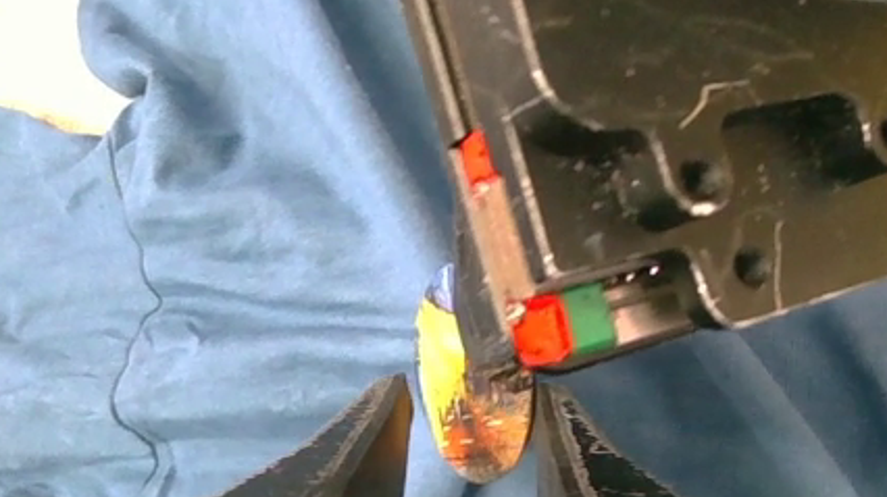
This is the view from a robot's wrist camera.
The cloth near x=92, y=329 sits 25.6 centimeters from the camera.
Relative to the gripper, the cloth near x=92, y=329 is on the left.
